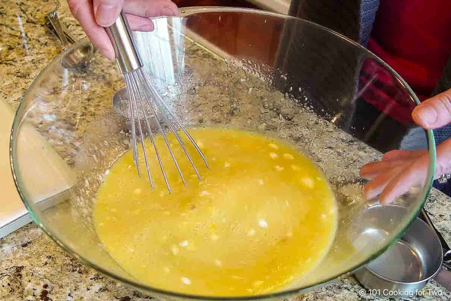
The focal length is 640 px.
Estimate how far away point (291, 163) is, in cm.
59.4
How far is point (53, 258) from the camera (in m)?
0.513
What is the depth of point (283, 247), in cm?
50.7
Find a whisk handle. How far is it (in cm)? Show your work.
Location: (124, 45)
Endpoints: (117, 18), (130, 71)
Span in pixels = sqrt((130 - 117)**2 + (71 - 18)**2) = 55 px
Actual span ~ 4.1 cm
Depth = focal length * actual span / span in pixels = 640 * 4.1 / 55 = 47.7 cm
